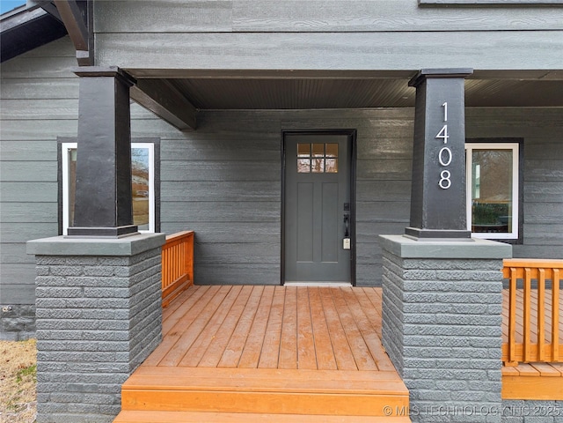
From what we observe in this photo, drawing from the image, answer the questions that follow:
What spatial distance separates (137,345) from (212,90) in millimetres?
2447

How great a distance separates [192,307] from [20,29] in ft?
10.7

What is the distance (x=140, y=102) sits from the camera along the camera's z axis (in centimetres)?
280

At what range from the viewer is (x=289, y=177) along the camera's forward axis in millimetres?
4051

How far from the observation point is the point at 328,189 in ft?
13.2

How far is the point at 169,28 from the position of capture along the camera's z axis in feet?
7.00

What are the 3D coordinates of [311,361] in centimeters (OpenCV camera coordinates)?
(21, 102, 215)

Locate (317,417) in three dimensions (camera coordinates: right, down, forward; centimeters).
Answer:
(21, 120, 185)

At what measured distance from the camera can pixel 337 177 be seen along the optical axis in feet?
13.2

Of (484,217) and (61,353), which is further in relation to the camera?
(484,217)

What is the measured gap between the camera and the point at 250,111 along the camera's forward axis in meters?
3.96

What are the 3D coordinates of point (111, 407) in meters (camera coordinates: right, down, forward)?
(-1.07, 1.23, 1.99)

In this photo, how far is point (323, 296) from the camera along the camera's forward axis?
357 cm

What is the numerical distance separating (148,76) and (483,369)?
2.96 metres

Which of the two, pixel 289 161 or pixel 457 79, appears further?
pixel 289 161

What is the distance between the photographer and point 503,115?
151 inches

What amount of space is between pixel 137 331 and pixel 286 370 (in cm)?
101

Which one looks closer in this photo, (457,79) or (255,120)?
(457,79)

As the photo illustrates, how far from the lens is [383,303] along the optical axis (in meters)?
2.41

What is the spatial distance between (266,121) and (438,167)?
242cm

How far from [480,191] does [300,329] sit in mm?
2891
